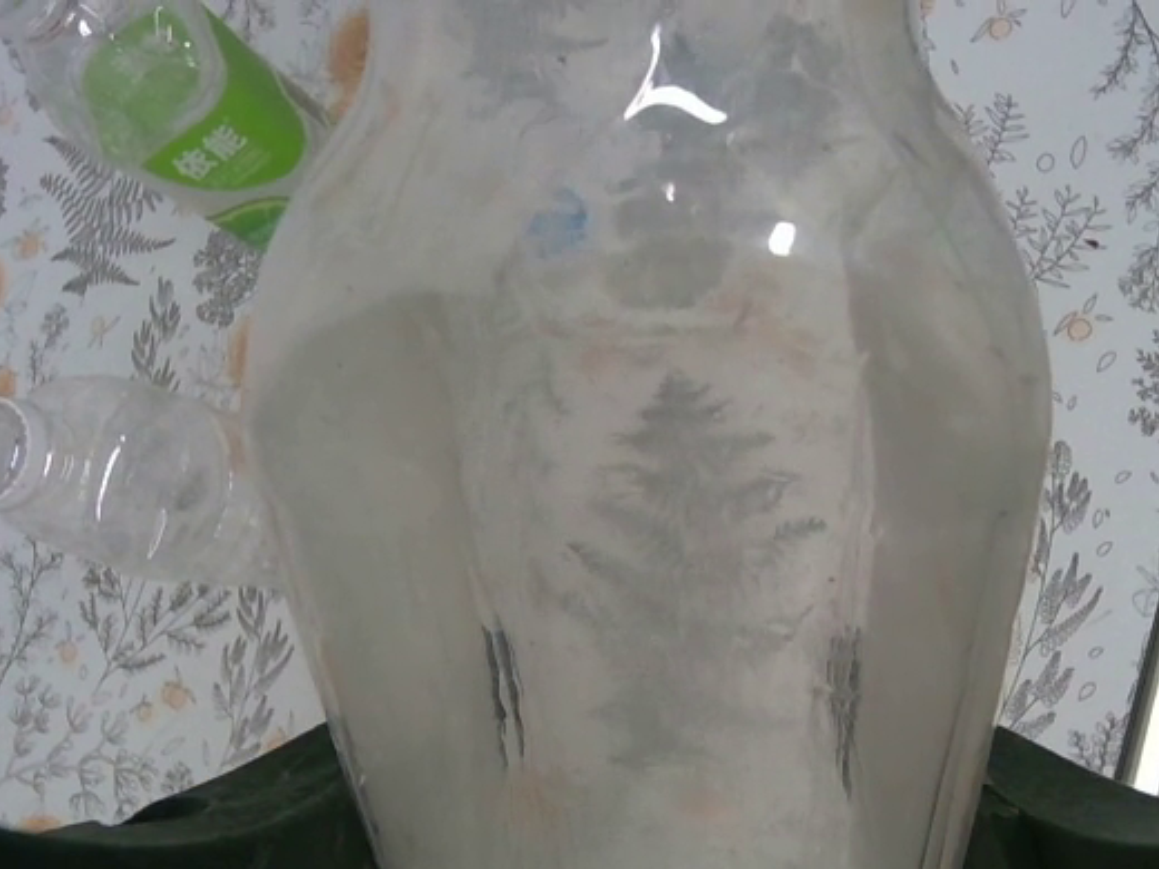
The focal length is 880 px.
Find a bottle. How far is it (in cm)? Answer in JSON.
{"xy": [112, 469], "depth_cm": 26.0}
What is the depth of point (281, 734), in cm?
37.5
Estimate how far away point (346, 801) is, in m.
0.080
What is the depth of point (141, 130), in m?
0.293
